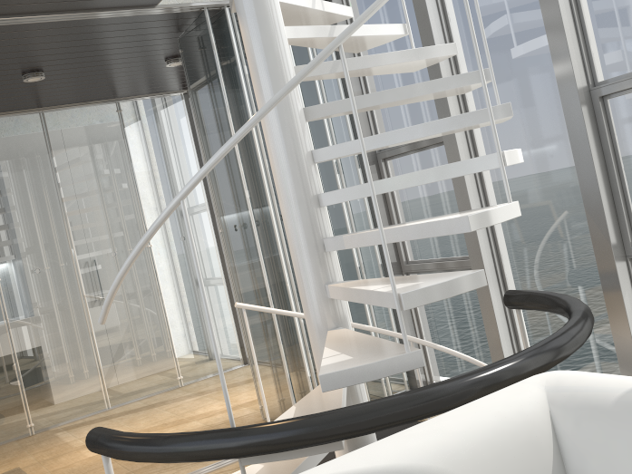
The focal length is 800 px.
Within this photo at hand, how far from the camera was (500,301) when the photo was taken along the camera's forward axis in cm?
458

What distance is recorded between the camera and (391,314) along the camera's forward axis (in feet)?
17.6

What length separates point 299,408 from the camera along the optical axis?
3.13 m

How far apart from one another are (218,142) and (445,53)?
1759mm

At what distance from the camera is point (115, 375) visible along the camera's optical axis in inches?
282

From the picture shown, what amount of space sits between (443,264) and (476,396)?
7.82 feet

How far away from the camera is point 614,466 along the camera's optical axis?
2038mm

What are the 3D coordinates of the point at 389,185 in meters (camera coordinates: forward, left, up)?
(3.38, -0.31, 0.22)

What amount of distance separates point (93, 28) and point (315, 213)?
219 centimetres

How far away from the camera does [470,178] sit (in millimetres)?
4538

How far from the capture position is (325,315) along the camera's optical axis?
11.7 ft

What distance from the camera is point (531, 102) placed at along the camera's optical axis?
4124 millimetres

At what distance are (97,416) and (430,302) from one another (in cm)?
495

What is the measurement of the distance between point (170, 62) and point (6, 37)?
168cm

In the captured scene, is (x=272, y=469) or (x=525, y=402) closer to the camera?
(x=525, y=402)

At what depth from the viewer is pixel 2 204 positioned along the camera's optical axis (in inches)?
267

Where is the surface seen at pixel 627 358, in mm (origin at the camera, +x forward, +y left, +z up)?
(3805, -1475, -574)

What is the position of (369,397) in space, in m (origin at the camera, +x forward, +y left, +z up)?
(5.22, -0.35, -1.04)

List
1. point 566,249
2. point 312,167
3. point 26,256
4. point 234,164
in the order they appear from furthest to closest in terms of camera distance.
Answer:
point 26,256
point 234,164
point 566,249
point 312,167

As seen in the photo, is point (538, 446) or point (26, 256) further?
point (26, 256)

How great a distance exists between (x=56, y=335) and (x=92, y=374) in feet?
1.53

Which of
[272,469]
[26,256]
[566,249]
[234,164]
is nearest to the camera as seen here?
[272,469]

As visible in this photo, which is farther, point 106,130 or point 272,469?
point 106,130
